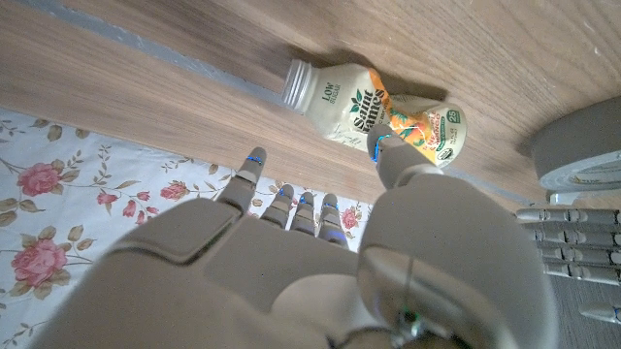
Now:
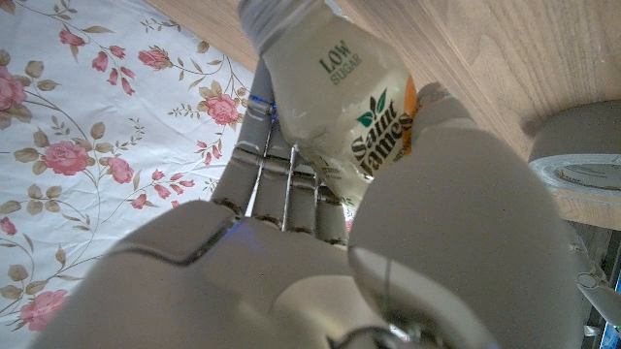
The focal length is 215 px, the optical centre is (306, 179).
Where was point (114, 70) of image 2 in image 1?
[140, 212]
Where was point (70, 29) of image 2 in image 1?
[105, 191]
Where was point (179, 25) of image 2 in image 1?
[192, 158]
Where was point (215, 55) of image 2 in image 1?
[224, 171]
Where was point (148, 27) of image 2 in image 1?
[167, 168]
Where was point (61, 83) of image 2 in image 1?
[97, 238]
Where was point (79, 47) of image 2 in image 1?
[112, 203]
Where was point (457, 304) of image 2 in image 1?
moved
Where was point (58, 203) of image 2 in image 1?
out of view
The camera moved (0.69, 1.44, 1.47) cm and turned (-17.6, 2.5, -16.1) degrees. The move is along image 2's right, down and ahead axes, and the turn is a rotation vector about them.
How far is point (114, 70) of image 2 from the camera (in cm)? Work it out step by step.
In image 1: (140, 212)
Lens distortion: small, but non-square pixels can throw off triangulation
Estimated depth ≈ 34.2 cm
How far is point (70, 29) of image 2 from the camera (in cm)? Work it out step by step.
In image 1: (105, 191)
Lens distortion: small, but non-square pixels can throw off triangulation
Estimated depth ≈ 31.4 cm
